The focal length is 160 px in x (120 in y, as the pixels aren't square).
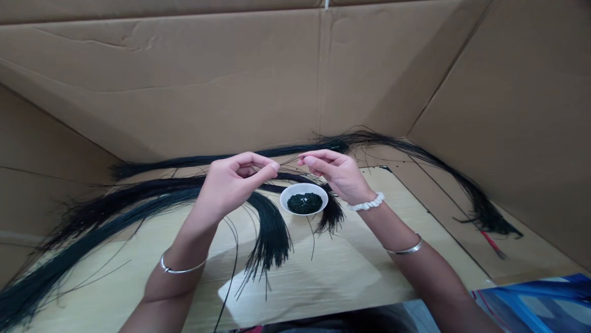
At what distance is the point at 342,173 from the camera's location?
220mm

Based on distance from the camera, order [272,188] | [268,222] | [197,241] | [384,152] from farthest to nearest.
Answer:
[384,152] → [272,188] → [268,222] → [197,241]

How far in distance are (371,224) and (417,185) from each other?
31.9cm

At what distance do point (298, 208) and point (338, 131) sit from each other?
0.392 m

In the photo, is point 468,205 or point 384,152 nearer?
point 468,205

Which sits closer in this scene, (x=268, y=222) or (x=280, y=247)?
(x=280, y=247)

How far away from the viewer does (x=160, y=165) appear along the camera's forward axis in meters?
0.590

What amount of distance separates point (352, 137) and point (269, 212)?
0.458 m

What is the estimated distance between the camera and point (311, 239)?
0.346m

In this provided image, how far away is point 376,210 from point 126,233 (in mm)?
574

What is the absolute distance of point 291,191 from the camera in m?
0.428

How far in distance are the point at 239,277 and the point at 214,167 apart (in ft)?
1.002

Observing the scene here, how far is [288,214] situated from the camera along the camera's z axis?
1.322 ft

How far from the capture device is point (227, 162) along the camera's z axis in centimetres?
18.9

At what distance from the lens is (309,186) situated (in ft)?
1.434

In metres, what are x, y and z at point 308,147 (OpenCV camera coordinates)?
(0.049, -0.094, 0.611)

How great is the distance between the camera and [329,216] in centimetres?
38.6

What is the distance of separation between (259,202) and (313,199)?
0.490 ft

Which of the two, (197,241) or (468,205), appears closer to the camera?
(197,241)

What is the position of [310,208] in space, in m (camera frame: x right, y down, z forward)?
(0.038, 0.142, 0.398)

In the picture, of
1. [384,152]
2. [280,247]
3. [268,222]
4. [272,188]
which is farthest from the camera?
[384,152]

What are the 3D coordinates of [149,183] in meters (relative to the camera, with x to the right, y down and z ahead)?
(-0.452, 0.072, 0.501)

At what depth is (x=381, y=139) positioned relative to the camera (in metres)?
0.630
